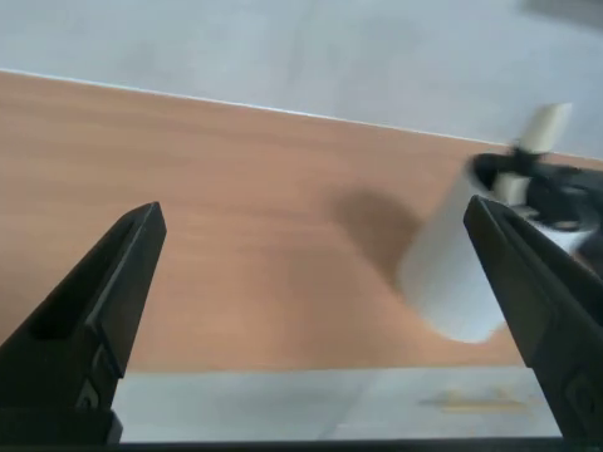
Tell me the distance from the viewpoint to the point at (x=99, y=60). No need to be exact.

78 cm.

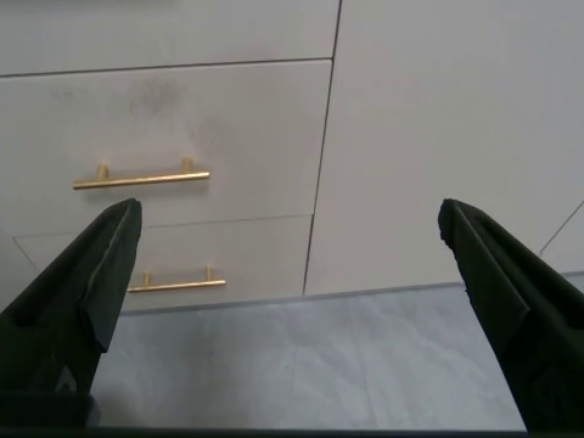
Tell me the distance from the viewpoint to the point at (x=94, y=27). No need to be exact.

34 cm.

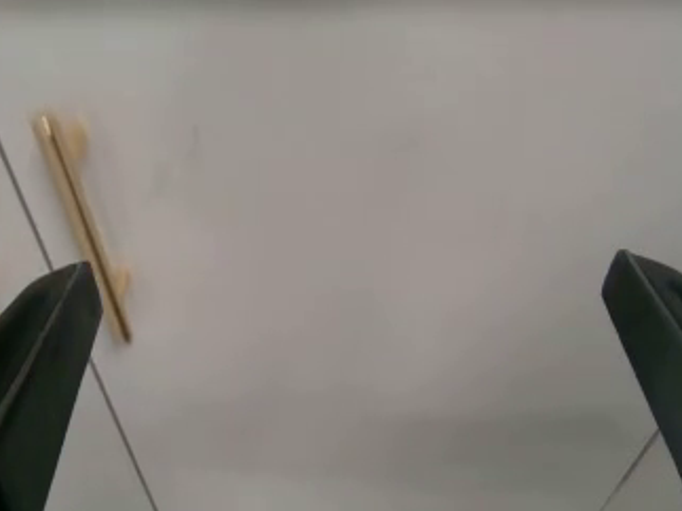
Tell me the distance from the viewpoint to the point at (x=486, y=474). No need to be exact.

60 cm.

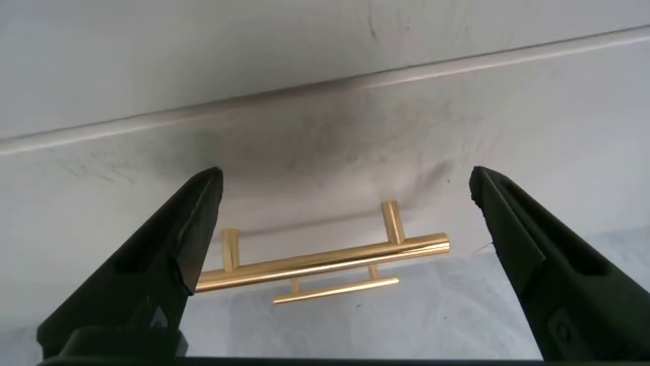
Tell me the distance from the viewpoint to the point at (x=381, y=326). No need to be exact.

64 cm.

